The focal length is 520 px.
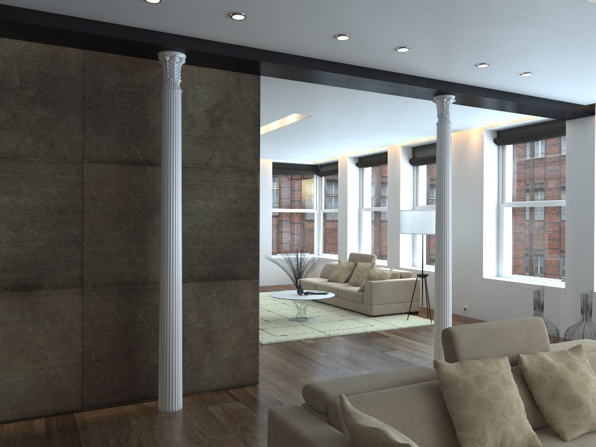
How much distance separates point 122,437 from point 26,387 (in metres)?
0.93

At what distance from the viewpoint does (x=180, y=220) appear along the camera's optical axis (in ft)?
13.8

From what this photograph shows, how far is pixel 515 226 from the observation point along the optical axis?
7931 mm

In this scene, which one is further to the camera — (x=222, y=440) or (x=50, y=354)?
(x=50, y=354)

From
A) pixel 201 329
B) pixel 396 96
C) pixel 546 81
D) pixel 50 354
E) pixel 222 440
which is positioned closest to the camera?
pixel 222 440

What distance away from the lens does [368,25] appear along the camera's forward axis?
383cm

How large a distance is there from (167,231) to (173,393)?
1305 millimetres

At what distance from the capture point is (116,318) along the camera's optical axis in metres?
4.25

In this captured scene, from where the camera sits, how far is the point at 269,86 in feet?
18.3

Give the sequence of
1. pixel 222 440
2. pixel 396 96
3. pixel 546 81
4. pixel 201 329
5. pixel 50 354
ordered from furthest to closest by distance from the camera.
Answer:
pixel 396 96, pixel 546 81, pixel 201 329, pixel 50 354, pixel 222 440

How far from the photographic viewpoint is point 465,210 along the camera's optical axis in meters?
8.39

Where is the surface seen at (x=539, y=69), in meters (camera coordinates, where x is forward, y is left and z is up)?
(4.91, -2.30, 1.47)

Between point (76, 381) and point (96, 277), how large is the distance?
33.0 inches

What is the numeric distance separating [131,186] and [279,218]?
8.55 meters

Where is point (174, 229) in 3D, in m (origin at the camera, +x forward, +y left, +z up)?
(4.17, 0.99, -0.04)

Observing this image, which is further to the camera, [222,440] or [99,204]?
[99,204]

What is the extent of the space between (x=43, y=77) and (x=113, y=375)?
244 cm

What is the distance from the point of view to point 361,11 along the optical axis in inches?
141

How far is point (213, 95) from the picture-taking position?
463 centimetres

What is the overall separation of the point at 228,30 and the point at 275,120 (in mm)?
3516

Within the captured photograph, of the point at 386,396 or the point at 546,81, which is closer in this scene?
the point at 386,396

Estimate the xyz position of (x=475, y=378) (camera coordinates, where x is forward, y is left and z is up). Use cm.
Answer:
(264, -91, -79)

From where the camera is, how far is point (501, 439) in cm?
253
